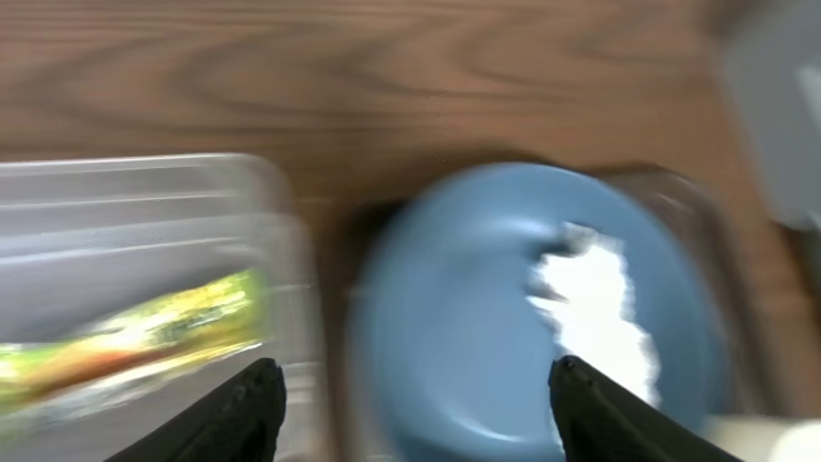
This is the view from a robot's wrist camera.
On a centred gripper, which side is a bumper pad against the wrapper least needed, right or left?
Answer:
Right.
From the camera's view, which way should the gripper move to get away from the wrapper: right or left?
Answer:
Right.
